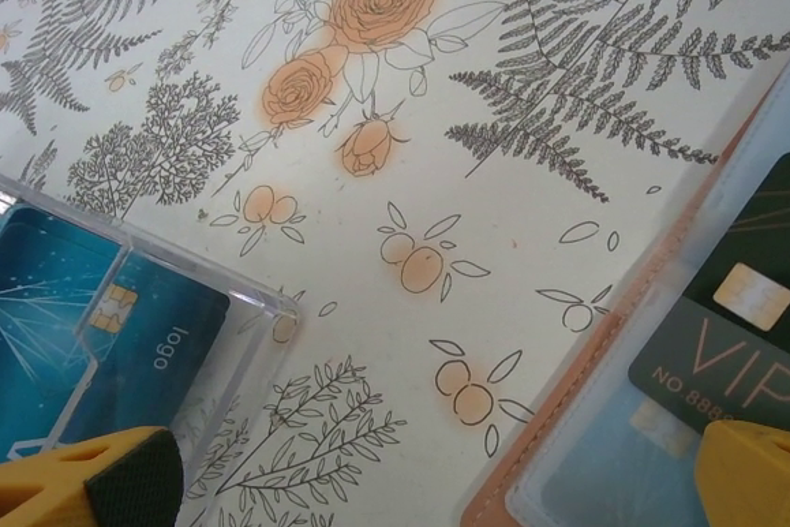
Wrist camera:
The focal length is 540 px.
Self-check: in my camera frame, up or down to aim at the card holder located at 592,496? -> down
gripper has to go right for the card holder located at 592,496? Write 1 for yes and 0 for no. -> 1
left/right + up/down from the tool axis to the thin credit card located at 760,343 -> right 5.9 cm and up 1.5 cm
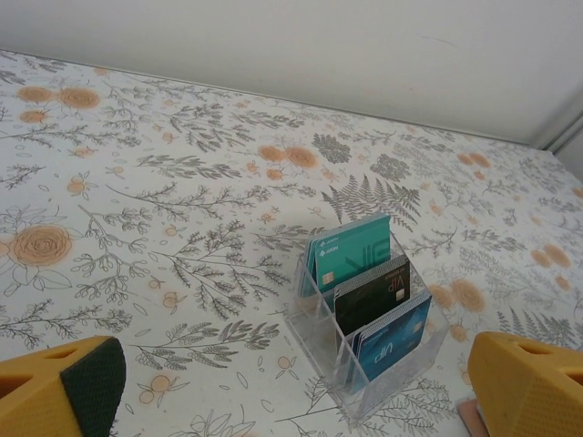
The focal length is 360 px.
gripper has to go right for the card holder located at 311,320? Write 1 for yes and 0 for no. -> 1
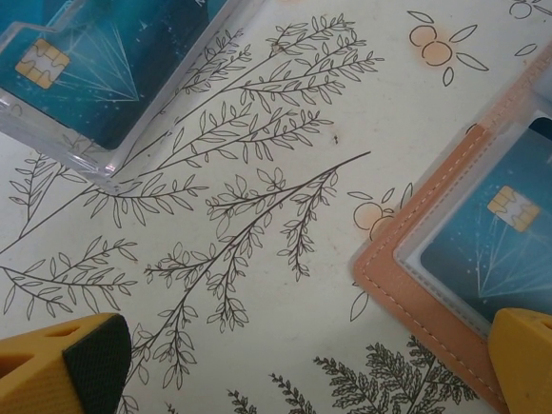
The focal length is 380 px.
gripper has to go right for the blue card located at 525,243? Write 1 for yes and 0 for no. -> 1
